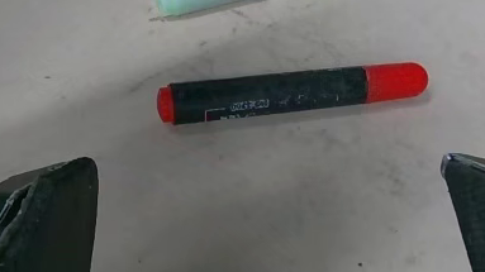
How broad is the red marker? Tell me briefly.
Approximately 17 mm.
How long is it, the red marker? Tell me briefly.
118 mm.
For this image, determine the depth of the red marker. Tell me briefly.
The depth is 211 mm.
